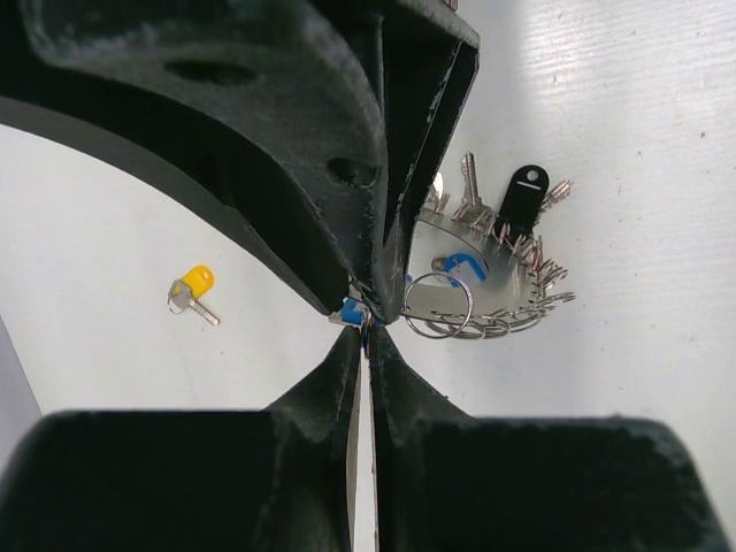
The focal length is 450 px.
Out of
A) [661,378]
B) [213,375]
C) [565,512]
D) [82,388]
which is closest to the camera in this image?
[565,512]

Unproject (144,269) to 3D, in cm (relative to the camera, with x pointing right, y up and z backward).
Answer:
(-20.1, 1.0, -40.2)

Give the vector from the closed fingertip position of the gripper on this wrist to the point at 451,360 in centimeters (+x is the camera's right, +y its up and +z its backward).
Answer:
(5.9, -3.9, -17.5)

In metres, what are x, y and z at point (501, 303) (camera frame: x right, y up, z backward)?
(0.088, -0.015, -0.296)

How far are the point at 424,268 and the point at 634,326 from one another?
13.4 centimetres

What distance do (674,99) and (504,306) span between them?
146 millimetres

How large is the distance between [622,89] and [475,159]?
0.084 m

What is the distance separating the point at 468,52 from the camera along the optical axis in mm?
107

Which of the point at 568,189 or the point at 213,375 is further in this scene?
the point at 213,375

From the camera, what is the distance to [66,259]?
0.434 meters

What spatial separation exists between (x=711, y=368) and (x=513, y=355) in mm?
113

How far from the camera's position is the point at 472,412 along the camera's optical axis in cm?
33.1

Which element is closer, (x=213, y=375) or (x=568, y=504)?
(x=568, y=504)

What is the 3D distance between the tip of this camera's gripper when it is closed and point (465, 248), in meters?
0.162

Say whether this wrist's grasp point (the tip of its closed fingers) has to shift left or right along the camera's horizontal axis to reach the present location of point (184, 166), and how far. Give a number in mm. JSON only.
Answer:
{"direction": "left", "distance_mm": 32}

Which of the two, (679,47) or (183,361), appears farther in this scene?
(183,361)

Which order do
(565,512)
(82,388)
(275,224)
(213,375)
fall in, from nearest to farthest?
(565,512) < (275,224) < (213,375) < (82,388)

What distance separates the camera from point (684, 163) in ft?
0.782

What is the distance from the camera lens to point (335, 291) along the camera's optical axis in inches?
5.51

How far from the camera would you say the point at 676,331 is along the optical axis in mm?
266

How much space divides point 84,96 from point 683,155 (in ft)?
0.902

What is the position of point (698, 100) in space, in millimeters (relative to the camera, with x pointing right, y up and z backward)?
(169, 92, -228)

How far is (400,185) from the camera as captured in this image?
0.346 ft

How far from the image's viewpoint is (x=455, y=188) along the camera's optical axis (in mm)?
284

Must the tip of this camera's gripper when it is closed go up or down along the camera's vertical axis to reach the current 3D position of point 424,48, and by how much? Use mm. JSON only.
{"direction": "up", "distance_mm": 66}

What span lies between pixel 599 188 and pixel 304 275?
208 millimetres

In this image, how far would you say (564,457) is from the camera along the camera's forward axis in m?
0.032
